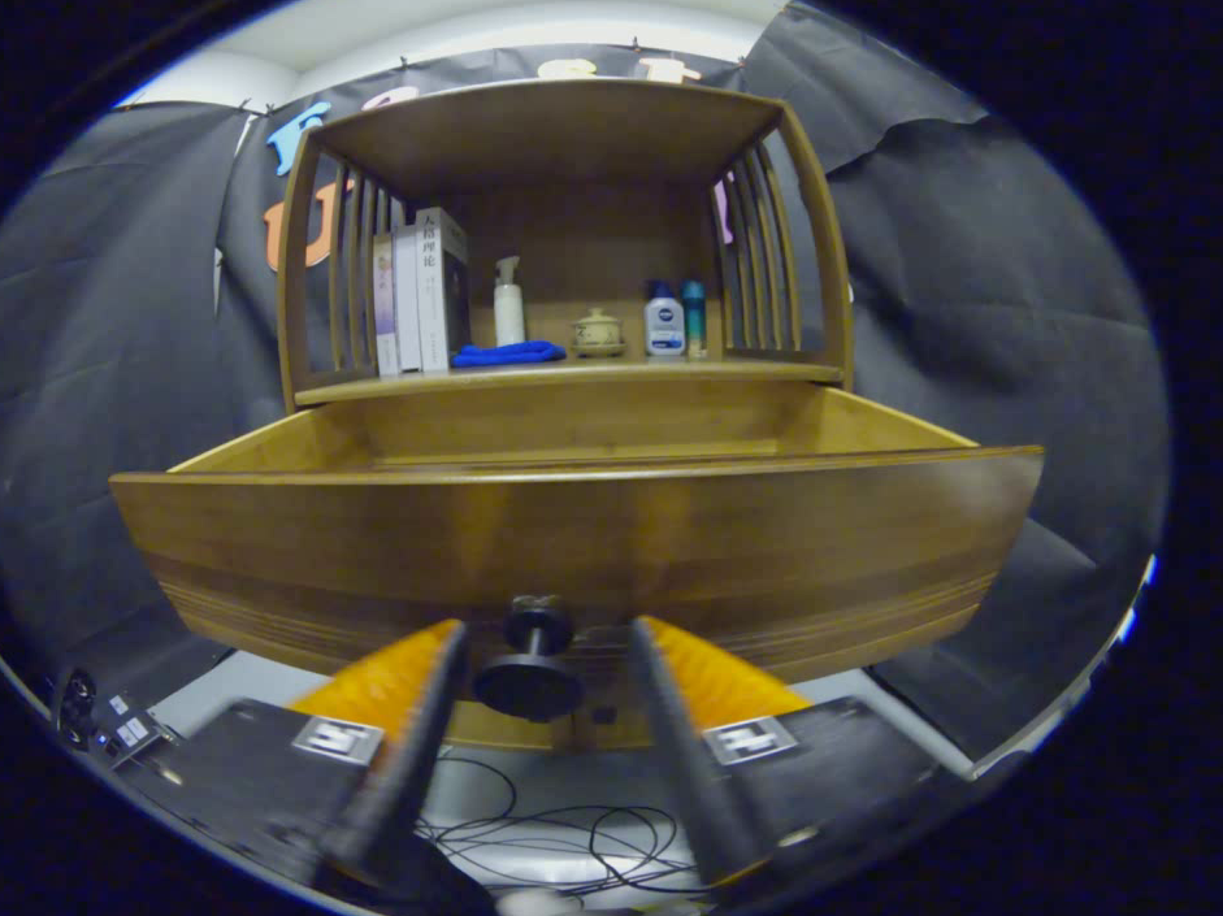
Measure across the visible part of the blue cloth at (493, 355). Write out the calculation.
True span ≈ 15.4 cm
Endpoints: (452, 358), (565, 351)
Span in pixels = √((565 - 452)² + (358 - 351)²) = 113 px
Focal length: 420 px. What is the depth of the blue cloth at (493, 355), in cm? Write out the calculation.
Depth = focal length × true span / span in pixels = 420 × 15.4 / 113 = 57.2 cm
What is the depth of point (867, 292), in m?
0.655
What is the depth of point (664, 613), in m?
0.148
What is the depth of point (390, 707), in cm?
7.9
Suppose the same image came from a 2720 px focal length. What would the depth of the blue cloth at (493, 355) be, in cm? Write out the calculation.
Depth = focal length × true span / span in pixels = 2720 × 15.4 / 113 = 370.7 cm
